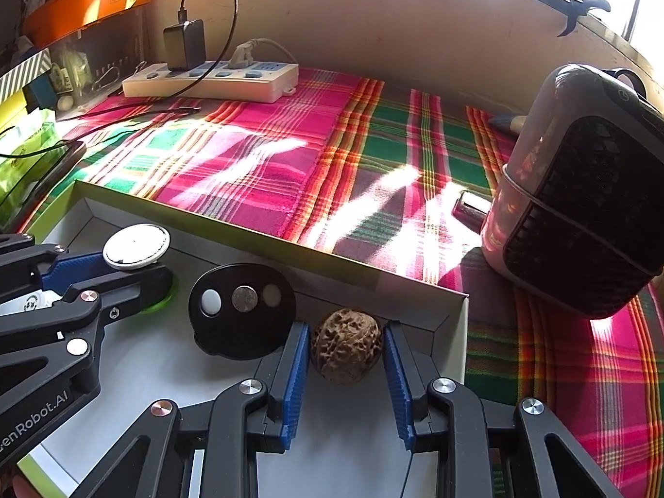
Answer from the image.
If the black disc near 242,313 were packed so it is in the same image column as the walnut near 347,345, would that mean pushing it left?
no
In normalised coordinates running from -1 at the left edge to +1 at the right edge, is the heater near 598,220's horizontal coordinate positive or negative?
positive
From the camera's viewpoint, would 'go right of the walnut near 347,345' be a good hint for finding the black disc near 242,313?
no
